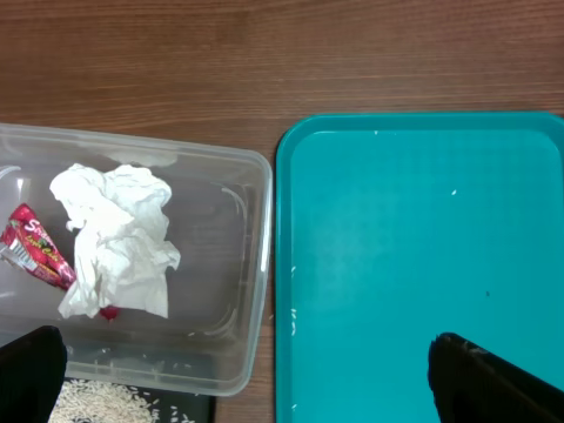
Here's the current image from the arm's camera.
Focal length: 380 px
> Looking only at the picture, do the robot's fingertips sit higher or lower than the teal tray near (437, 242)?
lower
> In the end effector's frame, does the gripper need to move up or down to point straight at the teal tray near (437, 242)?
down
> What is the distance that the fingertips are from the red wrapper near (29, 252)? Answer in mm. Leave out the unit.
328
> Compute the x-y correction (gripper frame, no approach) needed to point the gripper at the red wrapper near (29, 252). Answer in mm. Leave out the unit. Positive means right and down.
[-204, 116]
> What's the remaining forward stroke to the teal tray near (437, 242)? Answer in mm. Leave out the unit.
258
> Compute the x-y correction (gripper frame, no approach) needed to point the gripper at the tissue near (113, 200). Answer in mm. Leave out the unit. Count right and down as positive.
[-125, 72]
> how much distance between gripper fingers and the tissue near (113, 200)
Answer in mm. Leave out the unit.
288
